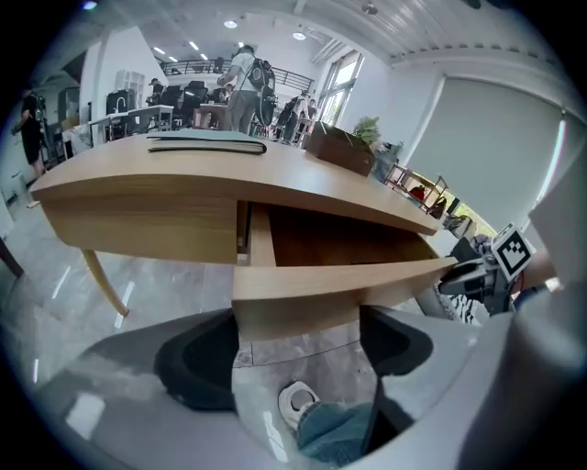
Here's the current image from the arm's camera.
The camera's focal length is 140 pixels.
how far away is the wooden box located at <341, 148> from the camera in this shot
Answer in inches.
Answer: 13.7 inches
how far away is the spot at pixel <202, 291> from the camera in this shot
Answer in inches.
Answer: 16.1 inches
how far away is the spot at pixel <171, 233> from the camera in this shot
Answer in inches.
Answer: 4.8 inches
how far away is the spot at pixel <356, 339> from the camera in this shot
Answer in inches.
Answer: 16.9 inches
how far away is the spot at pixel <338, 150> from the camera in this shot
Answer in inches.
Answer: 13.8 inches
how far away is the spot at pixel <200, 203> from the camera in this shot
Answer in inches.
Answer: 4.3 inches
